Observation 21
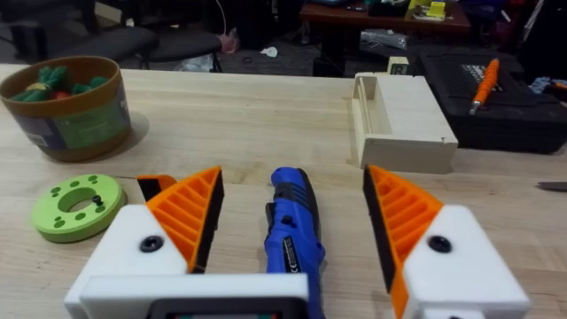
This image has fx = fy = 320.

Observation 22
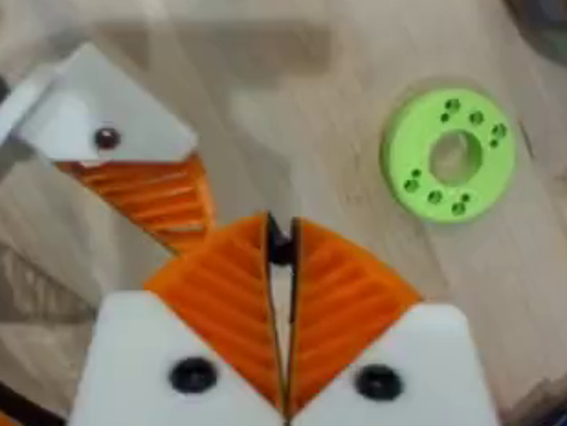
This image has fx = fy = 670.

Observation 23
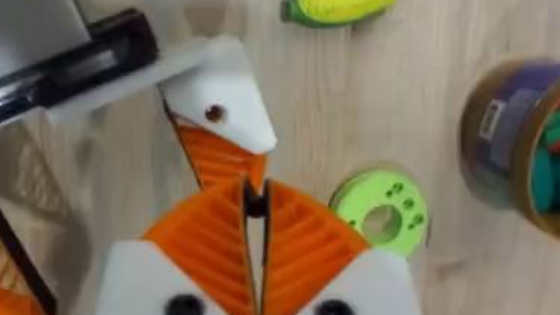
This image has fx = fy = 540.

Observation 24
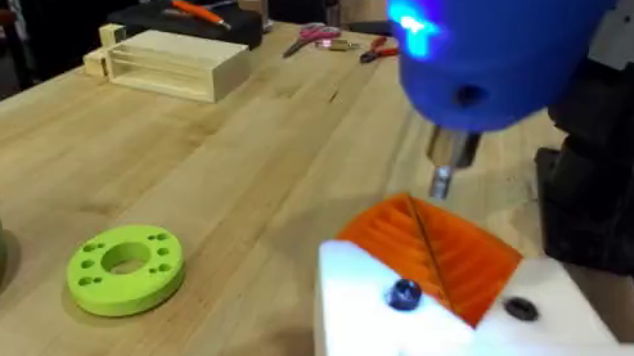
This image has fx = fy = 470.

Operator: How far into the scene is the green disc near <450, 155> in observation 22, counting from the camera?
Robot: 45.7 cm.
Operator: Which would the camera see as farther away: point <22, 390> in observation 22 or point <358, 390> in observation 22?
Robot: Point <22, 390> in observation 22.
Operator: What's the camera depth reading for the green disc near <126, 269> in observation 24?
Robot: 37.9 cm.
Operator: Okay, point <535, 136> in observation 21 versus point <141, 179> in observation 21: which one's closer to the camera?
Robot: Point <141, 179> in observation 21.
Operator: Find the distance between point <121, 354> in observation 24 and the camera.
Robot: 31.6 cm.
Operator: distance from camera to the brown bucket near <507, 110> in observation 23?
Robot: 43.4 cm.
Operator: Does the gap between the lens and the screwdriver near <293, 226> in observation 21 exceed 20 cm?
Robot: Yep.
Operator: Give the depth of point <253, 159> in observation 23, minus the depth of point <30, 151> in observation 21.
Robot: -19.4 cm.
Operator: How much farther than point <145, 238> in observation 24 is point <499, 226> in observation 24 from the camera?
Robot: 7.3 cm.
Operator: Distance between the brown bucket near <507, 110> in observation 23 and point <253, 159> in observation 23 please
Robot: 25.8 cm.
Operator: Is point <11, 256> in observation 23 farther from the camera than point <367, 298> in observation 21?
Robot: Nope.
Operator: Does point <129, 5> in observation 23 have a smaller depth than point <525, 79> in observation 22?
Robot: Yep.
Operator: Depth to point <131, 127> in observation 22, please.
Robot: 23.7 cm.
